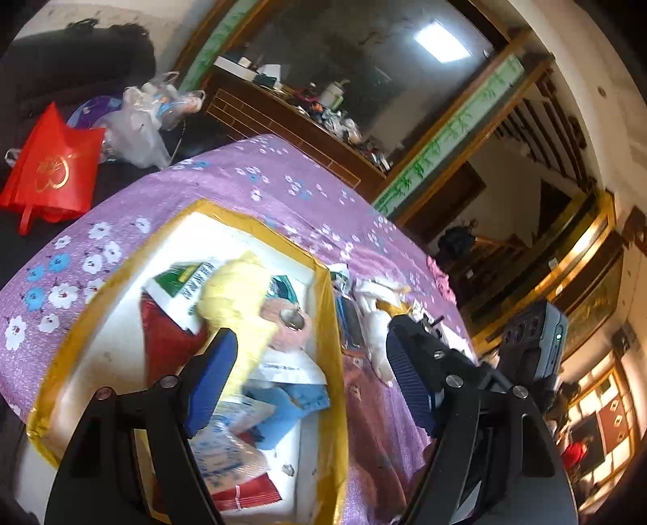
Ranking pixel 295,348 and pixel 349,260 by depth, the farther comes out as pixel 349,260.
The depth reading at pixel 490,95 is 37.9 inches.
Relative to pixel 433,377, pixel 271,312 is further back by 5.1 inches.
